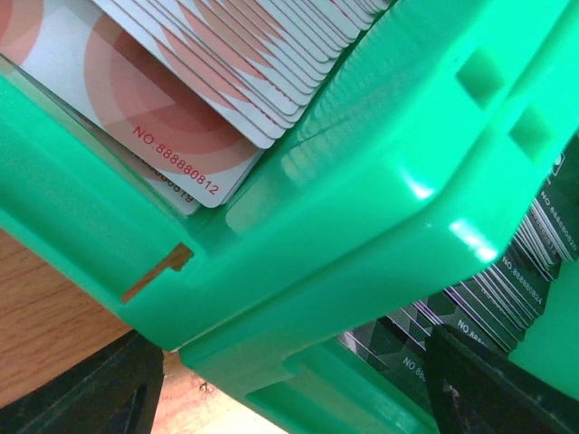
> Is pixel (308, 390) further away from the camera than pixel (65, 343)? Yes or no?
No.
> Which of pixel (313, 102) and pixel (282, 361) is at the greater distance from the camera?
pixel (313, 102)
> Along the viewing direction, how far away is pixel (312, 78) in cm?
9.4
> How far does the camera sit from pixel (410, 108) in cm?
3.8
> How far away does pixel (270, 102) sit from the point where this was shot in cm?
9.1
